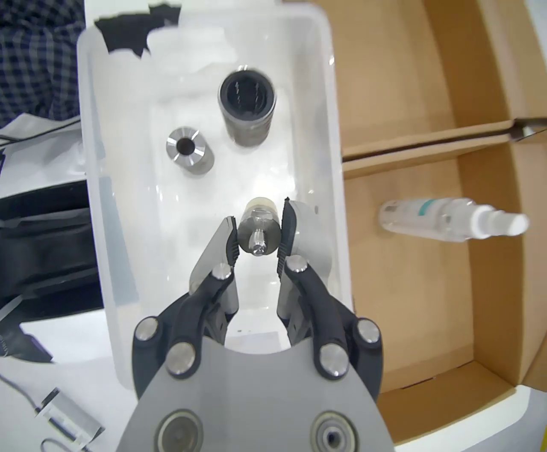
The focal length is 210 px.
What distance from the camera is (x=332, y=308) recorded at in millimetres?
73

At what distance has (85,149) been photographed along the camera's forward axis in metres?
0.143

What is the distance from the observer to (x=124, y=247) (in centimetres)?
17.5

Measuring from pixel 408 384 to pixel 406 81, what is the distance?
421mm

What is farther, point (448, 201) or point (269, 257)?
point (269, 257)

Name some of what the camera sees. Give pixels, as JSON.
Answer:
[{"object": "dark ribbed metal sleeve", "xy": [248, 108]}, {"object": "stud", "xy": [259, 233]}]

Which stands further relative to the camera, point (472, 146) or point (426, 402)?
point (426, 402)

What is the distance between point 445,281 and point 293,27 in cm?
35.1

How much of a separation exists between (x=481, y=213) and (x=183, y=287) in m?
0.302

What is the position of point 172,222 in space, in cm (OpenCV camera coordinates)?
(-11.7, 0.6, 24.4)

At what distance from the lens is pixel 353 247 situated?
0.258 metres

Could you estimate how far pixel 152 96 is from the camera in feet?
0.763

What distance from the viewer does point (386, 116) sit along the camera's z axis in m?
0.252

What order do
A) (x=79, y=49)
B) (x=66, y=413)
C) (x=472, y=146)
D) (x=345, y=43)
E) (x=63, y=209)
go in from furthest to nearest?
1. (x=66, y=413)
2. (x=63, y=209)
3. (x=345, y=43)
4. (x=472, y=146)
5. (x=79, y=49)

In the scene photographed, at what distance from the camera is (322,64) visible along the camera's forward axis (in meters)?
0.157

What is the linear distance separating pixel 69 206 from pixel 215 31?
66.2 cm

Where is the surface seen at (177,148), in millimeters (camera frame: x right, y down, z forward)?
(-89, -66, 194)

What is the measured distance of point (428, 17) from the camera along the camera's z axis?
24.8cm
